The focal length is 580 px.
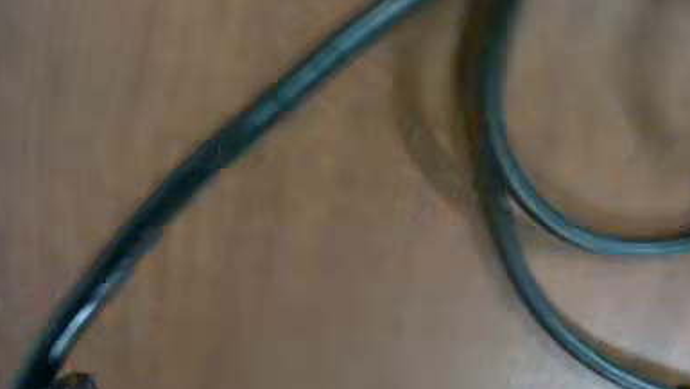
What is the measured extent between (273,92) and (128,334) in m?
0.082

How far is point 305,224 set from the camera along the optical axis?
15.4cm

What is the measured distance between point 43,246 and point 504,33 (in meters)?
0.132

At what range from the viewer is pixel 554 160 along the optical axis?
142 millimetres

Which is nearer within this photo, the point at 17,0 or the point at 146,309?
the point at 17,0

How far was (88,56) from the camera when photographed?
14.7 cm

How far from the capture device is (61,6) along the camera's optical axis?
5.67 inches

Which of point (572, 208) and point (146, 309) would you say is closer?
point (572, 208)

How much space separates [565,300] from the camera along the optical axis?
15.2 centimetres

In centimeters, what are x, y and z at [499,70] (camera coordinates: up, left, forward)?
(3.0, -3.7, 13.7)

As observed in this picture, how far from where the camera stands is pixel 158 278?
163 millimetres

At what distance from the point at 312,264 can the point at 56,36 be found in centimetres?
8.4

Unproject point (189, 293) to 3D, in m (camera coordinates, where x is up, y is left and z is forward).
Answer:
(-0.027, 0.042, 0.163)

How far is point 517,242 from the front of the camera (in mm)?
149

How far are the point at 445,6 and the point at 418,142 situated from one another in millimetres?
33

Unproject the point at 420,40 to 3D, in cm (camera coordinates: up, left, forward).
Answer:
(3.6, -1.8, 13.7)

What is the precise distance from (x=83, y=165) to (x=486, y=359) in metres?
0.120

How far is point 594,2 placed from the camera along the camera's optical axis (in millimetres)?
131

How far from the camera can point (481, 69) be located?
13.8 cm

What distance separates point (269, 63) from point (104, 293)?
7.9 cm
